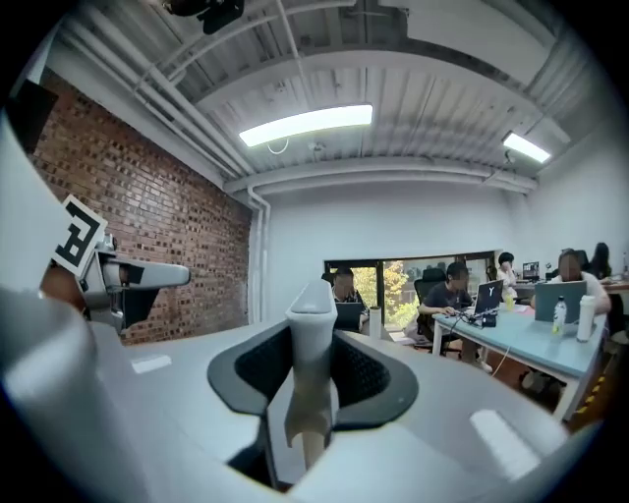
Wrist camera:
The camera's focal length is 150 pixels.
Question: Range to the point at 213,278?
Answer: Around 1.73m

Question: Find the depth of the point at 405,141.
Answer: Around 1.72m

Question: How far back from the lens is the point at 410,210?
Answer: Around 2.22m

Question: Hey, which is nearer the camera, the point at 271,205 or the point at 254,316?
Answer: The point at 254,316

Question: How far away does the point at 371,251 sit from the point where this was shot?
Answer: Around 2.27m

